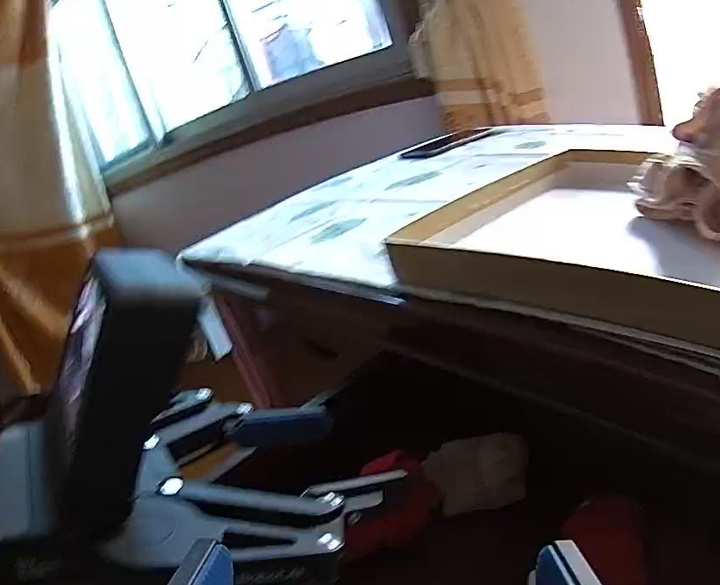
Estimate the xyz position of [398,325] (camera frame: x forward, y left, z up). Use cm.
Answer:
(36.0, -2.6, -2.2)

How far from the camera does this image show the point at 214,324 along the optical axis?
75.9 cm

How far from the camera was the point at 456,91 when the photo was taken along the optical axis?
1222 millimetres

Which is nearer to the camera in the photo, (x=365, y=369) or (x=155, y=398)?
(x=155, y=398)

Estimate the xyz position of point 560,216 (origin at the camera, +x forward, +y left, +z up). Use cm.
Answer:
(39.1, -15.3, 6.4)

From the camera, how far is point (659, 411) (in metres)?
0.21

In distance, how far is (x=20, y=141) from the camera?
5.431ft

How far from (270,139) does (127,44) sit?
0.85 metres

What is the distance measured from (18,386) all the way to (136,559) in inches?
82.64

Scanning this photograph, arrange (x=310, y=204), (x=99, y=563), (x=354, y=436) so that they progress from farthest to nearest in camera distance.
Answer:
(x=310, y=204) → (x=354, y=436) → (x=99, y=563)

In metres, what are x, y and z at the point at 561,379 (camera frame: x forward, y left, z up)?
(0.256, -0.104, -0.042)

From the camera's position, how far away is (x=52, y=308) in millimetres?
1851

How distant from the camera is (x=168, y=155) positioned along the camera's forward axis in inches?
73.70

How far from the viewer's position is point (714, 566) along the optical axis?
0.21 meters

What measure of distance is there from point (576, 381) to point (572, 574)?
0.18 meters

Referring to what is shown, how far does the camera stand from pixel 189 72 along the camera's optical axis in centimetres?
182.4

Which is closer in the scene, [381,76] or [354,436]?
[354,436]

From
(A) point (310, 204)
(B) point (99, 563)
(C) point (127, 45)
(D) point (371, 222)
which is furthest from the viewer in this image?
(C) point (127, 45)

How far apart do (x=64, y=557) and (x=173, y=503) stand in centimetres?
4.4

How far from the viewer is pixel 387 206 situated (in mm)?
558

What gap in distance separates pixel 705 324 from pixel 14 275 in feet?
7.06

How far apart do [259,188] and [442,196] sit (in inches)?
50.81

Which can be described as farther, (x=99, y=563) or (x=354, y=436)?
(x=354, y=436)
